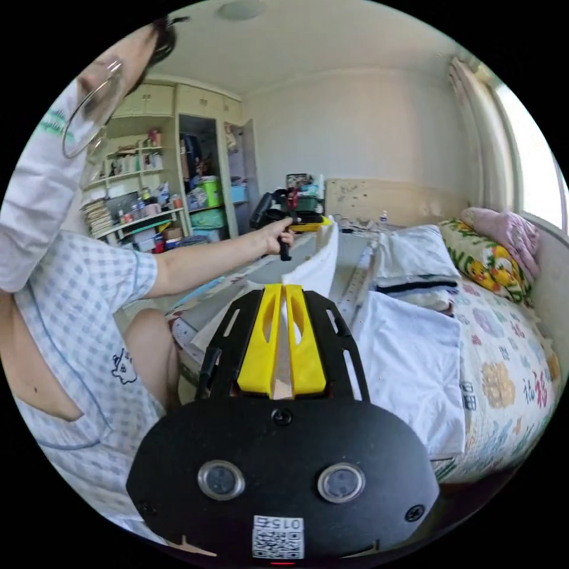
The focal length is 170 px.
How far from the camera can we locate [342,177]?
2.079 m

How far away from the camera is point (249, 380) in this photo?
62mm

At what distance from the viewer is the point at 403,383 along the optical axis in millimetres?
300

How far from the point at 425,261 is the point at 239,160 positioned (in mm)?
3520

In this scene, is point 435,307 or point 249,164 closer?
point 435,307

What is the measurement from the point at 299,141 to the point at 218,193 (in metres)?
1.570

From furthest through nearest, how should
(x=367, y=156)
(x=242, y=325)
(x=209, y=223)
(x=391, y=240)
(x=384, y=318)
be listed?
1. (x=209, y=223)
2. (x=367, y=156)
3. (x=391, y=240)
4. (x=384, y=318)
5. (x=242, y=325)

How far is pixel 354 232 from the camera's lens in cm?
179.9

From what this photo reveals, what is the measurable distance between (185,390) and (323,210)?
2.647m

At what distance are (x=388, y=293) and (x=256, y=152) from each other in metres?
3.238

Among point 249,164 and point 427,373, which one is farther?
point 249,164

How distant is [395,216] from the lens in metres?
1.940

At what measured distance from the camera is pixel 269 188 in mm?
2654

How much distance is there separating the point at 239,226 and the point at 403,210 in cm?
294.6

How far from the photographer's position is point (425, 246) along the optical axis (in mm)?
544

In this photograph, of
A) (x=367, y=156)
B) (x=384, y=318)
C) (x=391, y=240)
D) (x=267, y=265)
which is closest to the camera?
(x=384, y=318)

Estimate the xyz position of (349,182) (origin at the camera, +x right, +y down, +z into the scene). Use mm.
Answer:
(907, -1600, 2047)

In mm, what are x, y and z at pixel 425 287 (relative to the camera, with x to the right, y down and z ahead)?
(472, -17, 457)

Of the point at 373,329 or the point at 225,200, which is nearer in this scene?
the point at 373,329

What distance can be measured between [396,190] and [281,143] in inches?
76.94

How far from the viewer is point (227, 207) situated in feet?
7.948

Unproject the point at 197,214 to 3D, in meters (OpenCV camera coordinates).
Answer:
(-1.401, -1.229, 2.269)

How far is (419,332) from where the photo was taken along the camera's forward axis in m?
0.402
